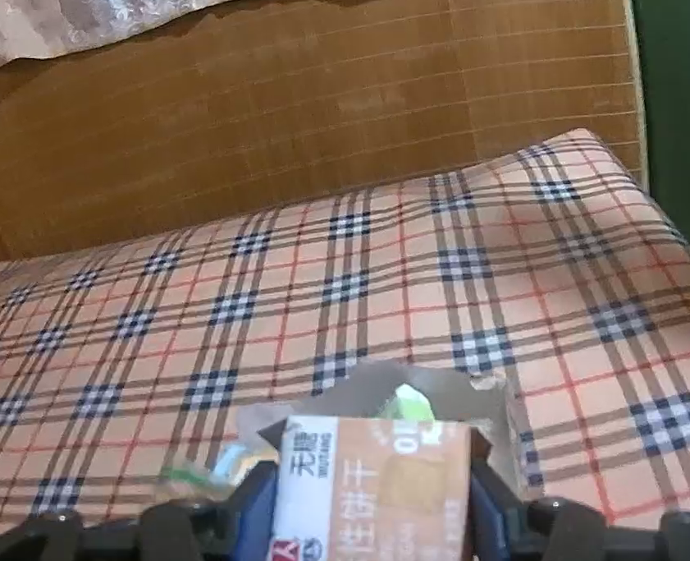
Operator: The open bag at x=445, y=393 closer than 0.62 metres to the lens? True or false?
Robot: True
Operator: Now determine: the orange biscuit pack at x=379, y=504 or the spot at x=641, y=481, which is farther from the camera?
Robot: spot at x=641, y=481
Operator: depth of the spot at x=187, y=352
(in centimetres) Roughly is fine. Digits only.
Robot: 48
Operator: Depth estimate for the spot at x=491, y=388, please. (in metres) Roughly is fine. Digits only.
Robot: 0.32
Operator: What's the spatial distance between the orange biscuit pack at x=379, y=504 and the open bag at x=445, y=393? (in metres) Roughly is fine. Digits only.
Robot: 0.23
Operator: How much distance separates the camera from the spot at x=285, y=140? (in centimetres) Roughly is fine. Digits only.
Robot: 83
